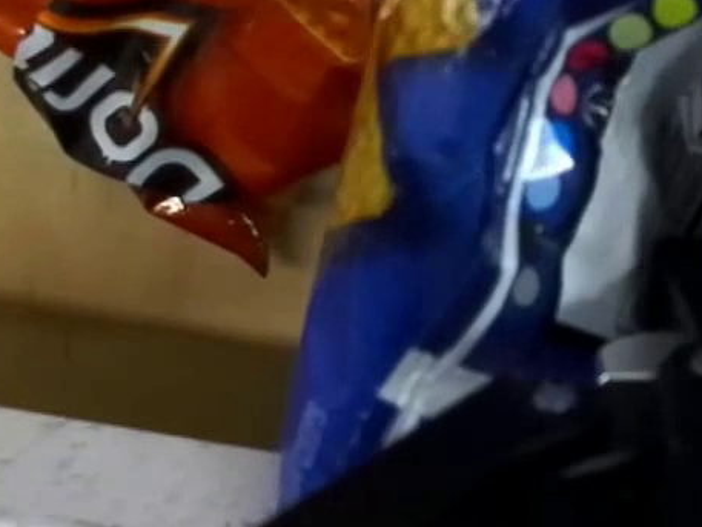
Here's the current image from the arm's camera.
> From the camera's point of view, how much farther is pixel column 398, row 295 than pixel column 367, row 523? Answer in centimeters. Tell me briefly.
by 5.4 centimeters
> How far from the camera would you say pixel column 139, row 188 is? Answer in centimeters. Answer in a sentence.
The camera is 25.7 centimeters from pixel column 139, row 188.
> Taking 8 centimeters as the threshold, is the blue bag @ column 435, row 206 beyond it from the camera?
yes
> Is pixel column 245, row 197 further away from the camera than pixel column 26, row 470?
yes
